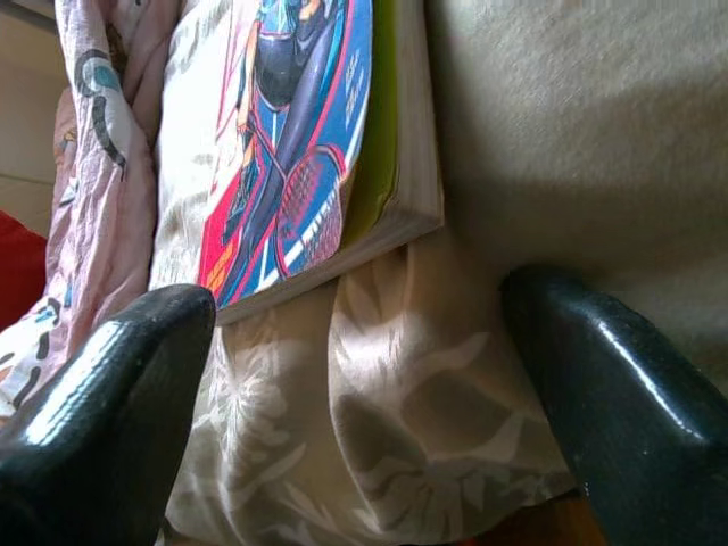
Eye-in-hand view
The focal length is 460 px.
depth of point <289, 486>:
19 centimeters
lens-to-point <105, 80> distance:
42 centimeters
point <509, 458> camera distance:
12 centimeters
